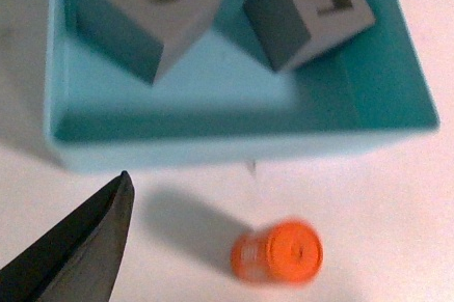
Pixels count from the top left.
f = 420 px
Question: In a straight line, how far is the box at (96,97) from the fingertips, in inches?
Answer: About 11.6 in

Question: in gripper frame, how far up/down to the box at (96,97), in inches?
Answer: Down: 4.4 in

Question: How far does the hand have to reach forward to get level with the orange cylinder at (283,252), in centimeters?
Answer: About 11.4 cm

